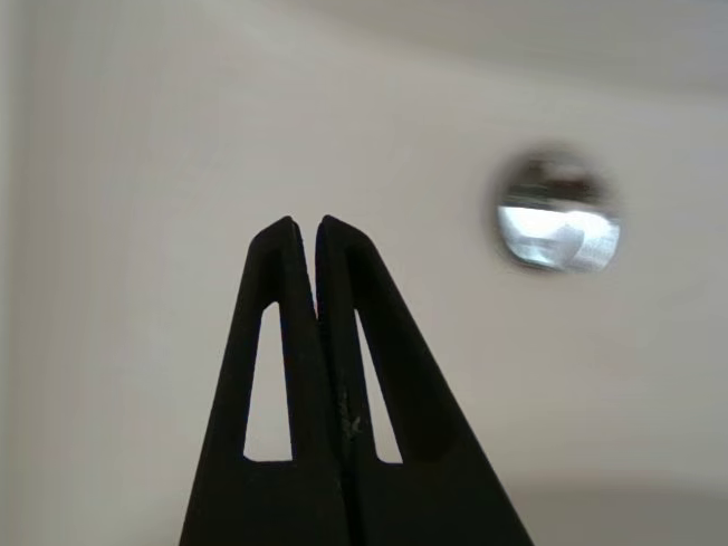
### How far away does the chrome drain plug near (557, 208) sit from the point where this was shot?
About 450 mm

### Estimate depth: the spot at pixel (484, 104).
About 429 mm

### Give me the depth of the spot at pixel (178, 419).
About 328 mm

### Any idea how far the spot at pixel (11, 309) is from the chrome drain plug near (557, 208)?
About 323 mm

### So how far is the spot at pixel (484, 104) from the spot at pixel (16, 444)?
About 310 mm

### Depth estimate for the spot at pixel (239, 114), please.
About 353 mm

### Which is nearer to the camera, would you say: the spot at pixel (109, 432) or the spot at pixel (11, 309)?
The spot at pixel (11, 309)

